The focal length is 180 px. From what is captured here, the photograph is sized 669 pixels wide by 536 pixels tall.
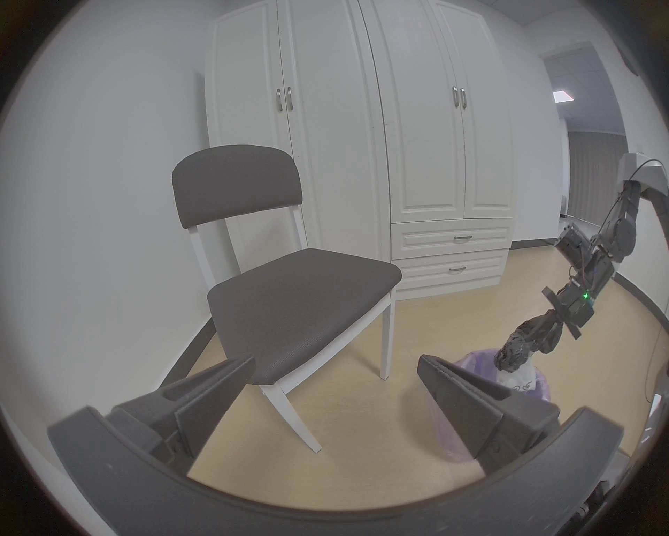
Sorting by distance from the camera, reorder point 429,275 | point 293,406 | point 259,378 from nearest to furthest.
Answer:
point 259,378, point 293,406, point 429,275

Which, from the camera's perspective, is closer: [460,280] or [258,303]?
[258,303]

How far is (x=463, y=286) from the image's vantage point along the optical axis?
0.956 m

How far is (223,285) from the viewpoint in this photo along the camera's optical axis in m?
0.427

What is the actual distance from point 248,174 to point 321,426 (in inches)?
30.86

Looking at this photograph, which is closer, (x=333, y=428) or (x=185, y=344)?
(x=333, y=428)

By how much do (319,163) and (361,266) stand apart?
1.743ft

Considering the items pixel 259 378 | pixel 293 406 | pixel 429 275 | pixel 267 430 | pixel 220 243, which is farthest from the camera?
pixel 220 243

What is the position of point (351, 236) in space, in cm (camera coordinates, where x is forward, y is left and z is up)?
(83.8, -8.2, 15.0)

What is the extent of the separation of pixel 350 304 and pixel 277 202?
0.414 meters

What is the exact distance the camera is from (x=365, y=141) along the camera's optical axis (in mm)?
658

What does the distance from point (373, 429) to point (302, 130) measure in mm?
1109

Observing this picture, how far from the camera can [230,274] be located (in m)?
1.093

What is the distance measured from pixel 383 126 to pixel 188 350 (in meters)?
1.325

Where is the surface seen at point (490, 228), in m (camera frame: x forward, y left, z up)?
(0.786, -0.867, 0.224)

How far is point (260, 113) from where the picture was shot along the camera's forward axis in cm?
59.8

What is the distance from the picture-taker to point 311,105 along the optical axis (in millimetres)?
591

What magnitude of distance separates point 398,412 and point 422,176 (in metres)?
0.927

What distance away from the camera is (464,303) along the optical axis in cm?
87.2

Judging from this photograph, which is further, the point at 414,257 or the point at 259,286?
the point at 414,257

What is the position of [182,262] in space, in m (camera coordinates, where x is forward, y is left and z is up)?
(0.704, 0.722, 0.031)

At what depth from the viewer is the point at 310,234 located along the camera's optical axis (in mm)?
836

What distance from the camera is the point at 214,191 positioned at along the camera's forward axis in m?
0.396
